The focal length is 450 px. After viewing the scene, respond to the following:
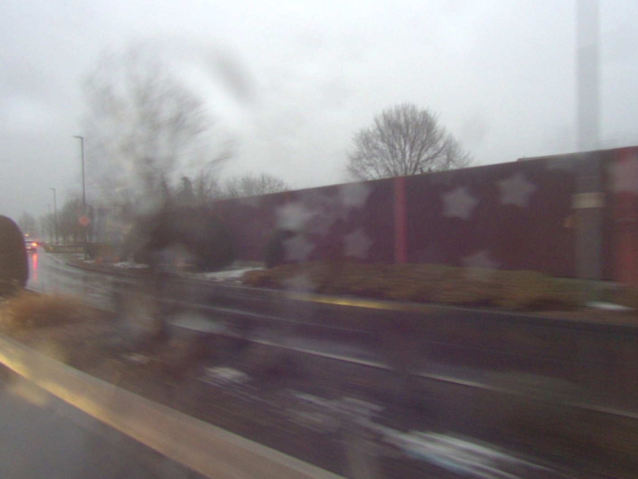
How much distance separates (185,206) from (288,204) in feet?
42.1

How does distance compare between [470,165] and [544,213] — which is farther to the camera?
[470,165]

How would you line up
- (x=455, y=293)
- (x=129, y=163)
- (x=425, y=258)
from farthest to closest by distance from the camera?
(x=425, y=258), (x=455, y=293), (x=129, y=163)

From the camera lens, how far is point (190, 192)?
543cm

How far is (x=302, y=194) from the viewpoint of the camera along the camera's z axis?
1735 cm

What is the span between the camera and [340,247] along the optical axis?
42.9 ft

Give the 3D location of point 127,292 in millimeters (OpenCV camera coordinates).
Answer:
(-2529, 672, 6009)

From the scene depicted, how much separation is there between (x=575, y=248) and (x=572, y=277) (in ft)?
2.02

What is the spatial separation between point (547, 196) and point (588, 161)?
1094 mm

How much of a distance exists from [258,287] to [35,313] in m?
6.27

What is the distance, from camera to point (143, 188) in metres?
5.77

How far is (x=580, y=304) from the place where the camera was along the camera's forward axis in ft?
25.5

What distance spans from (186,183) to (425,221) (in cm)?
874

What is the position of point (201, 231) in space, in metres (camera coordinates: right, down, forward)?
(-1.58, -0.11, 6.12)

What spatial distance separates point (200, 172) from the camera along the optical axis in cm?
569

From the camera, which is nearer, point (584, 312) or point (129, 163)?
point (129, 163)

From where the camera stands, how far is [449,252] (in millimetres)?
12214

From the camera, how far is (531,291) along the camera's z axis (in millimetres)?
8173

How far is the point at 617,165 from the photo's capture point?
8864 millimetres

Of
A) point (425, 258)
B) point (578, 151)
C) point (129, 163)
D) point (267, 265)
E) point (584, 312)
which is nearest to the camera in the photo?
point (129, 163)

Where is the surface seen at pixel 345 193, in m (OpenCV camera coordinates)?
(0.92, -1.51, 15.29)

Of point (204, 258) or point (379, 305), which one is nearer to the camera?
point (204, 258)

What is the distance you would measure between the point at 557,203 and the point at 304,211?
9.35 m
